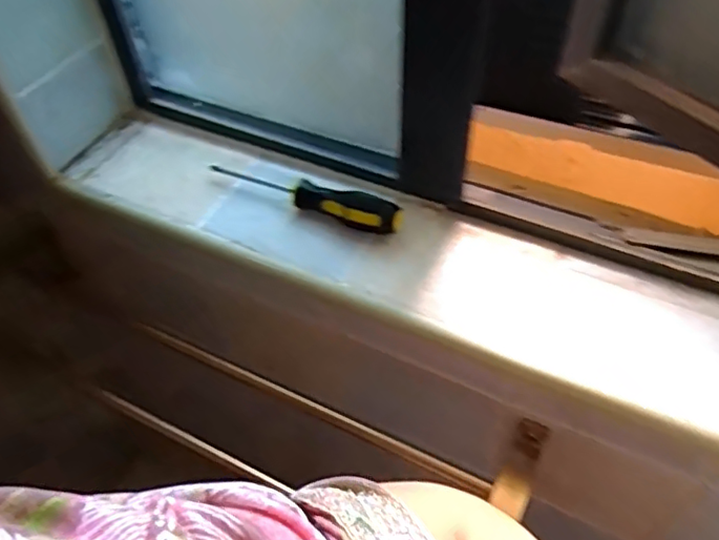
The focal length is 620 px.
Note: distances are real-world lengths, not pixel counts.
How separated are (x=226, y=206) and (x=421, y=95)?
209 millimetres

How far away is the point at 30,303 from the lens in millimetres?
710

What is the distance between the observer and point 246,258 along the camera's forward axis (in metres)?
0.548

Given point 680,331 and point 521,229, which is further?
point 521,229

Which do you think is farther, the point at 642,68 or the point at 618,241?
the point at 642,68

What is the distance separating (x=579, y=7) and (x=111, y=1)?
0.457m

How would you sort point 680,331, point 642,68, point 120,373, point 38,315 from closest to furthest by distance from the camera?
point 680,331 < point 642,68 < point 38,315 < point 120,373

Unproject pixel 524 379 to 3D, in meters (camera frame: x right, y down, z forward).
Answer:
(0.122, 0.081, 0.461)

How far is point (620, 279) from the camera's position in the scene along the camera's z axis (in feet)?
1.641

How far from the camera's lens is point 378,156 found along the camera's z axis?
0.571 metres

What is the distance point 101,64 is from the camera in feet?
2.094

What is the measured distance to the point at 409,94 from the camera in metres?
0.496

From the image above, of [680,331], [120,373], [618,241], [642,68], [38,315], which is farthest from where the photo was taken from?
[120,373]

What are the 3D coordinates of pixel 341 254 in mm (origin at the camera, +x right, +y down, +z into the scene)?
(-16, -14, 545)

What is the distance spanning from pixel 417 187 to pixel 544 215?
119mm

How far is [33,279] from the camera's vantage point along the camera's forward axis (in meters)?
0.696

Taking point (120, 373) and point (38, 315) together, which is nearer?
point (38, 315)

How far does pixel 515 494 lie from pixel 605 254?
0.210 meters

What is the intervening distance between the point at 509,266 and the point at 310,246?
0.576 feet

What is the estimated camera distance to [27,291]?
702 mm

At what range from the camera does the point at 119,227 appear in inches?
24.37

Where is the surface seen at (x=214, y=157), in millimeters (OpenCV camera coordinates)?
(-145, -113, 616)

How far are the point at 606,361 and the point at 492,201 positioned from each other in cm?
17.3
